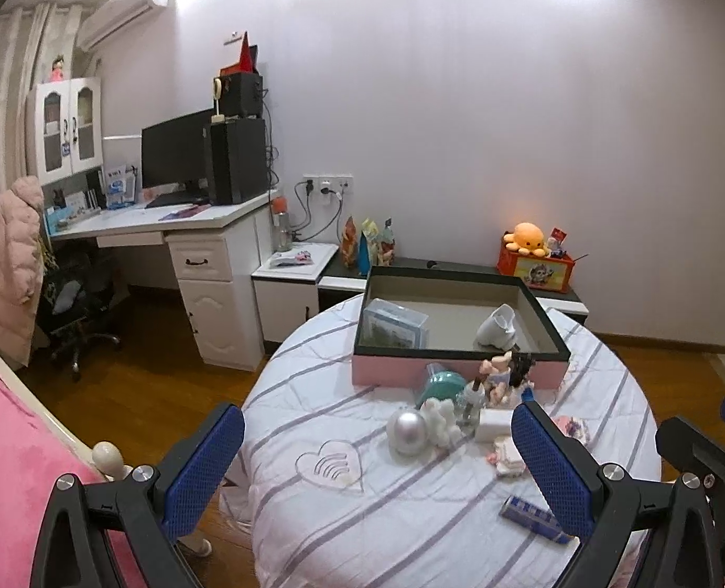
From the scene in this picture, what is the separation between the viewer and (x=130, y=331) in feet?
5.514

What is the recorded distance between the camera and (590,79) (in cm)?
99.5

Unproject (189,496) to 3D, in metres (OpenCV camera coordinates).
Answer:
(-0.047, 0.053, 0.064)

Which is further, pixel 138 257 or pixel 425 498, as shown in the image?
pixel 138 257

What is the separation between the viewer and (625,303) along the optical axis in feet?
4.775

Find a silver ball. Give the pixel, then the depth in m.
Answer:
(407,430), 0.293 m

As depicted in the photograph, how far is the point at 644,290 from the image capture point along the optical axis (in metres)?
1.389

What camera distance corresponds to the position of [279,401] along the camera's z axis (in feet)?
1.188

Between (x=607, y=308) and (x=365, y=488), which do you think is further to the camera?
(x=607, y=308)

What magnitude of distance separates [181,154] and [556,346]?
1729mm

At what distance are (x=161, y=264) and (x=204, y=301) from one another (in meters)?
1.030

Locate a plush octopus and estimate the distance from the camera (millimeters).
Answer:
(528, 237), 1244 millimeters

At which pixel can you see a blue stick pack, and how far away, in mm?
(533,519), 205 mm

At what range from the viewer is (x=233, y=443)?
0.311 ft

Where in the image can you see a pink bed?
(11, 488)

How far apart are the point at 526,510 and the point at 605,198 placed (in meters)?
1.648

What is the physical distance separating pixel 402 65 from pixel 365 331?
1322 millimetres

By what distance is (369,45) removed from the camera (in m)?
1.154

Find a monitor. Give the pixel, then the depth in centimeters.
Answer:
(184, 154), 135.1 centimeters

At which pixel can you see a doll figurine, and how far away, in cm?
[505, 374], 32.7 cm

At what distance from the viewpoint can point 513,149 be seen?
1267mm

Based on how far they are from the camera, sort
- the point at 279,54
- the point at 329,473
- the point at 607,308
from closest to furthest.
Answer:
the point at 329,473 → the point at 279,54 → the point at 607,308

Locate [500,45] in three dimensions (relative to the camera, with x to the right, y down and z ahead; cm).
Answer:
(60.4, -114.2, 104.2)
